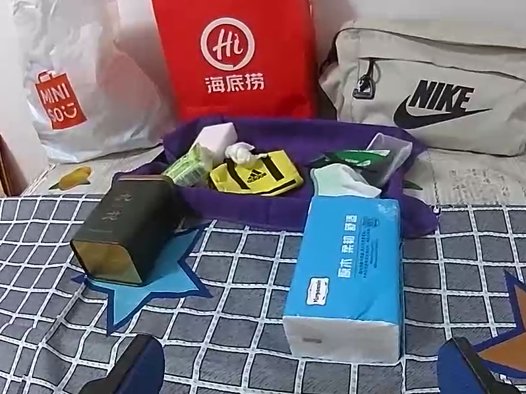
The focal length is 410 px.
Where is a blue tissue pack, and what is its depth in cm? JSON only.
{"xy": [345, 290], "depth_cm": 30.5}
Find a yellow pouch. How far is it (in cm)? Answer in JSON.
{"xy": [272, 174], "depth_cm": 50.5}
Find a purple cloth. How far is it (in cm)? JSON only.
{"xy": [305, 139], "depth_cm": 59.7}
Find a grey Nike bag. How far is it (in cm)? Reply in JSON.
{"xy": [455, 85], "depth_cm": 52.5}
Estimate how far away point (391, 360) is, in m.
0.309
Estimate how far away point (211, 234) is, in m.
0.455
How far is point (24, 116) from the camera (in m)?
0.766
